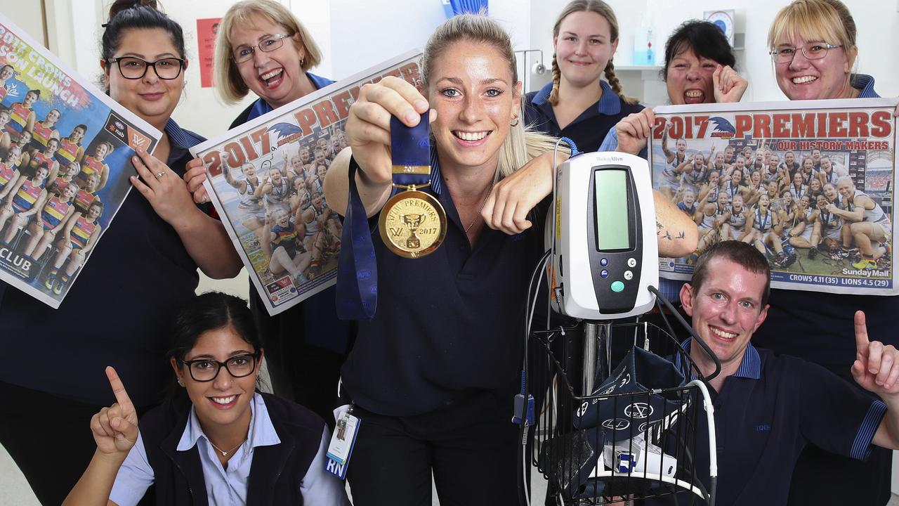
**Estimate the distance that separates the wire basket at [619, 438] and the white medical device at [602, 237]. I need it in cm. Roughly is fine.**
roughly 29 centimeters

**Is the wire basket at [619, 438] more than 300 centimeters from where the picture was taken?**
nope

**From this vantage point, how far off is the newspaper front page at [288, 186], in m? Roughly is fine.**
roughly 2.26 meters

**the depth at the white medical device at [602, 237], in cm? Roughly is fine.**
roughly 153 centimeters

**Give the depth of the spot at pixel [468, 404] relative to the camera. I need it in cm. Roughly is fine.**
roughly 193 centimeters

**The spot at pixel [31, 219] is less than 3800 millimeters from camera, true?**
yep

